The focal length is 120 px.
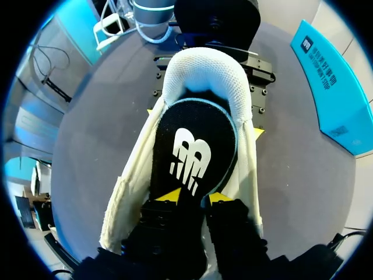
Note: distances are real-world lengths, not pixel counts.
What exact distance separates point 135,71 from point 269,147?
0.908ft

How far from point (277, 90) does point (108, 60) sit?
42.9 cm

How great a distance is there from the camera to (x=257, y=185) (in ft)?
0.462

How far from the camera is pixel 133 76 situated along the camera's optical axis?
7.68 inches

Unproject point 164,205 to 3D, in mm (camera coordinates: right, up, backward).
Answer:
(-21, -44, -78)

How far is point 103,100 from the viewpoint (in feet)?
0.612

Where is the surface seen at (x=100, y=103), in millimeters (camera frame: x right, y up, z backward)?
(-193, 80, -185)

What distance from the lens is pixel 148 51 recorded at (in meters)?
0.215

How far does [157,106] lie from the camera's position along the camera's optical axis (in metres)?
0.075

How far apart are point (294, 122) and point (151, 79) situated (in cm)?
26.3

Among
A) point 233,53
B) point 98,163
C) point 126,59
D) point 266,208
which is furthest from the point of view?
point 126,59

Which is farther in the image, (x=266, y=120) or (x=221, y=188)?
(x=266, y=120)

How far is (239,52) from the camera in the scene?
90 millimetres

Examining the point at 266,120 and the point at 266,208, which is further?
the point at 266,120

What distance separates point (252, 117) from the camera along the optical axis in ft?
0.344

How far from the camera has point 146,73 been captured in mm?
194

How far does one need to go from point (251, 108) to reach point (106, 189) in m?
0.223
